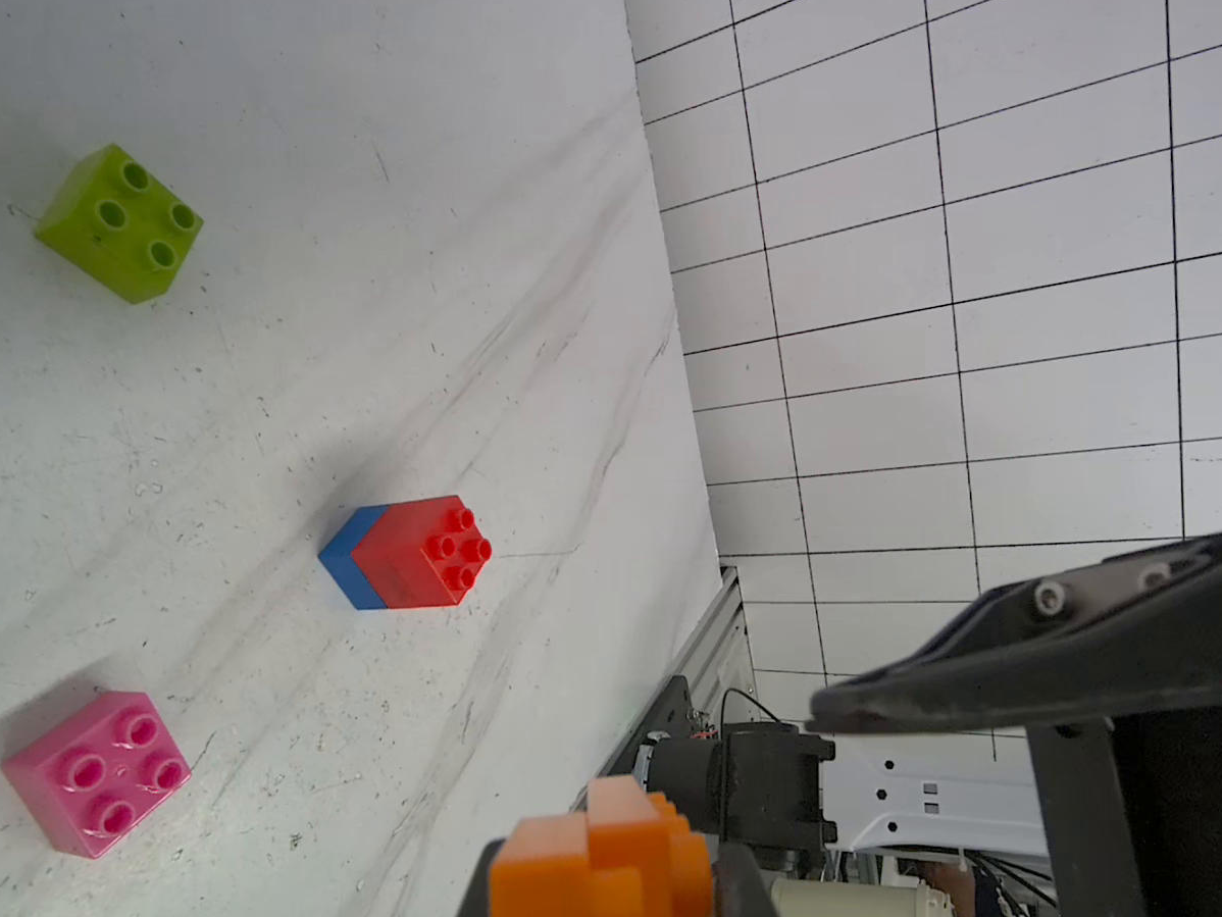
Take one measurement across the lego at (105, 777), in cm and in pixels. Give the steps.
Actual span ~ 3.5 cm
Opposite edges: (65, 720), (138, 824)
Span in the image = sqrt((138 - 65)**2 + (824 - 720)**2) = 127 px
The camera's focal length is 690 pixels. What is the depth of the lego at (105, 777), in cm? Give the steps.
Depth = focal length * actual span / span in the image = 690 * 3.5 / 127 = 19.0 cm
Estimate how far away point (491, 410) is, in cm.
41.2
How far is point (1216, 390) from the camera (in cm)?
57.6
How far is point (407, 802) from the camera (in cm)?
33.0
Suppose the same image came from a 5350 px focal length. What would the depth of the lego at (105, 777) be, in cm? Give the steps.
Depth = focal length * actual span / span in the image = 5350 * 3.5 / 127 = 147.4 cm
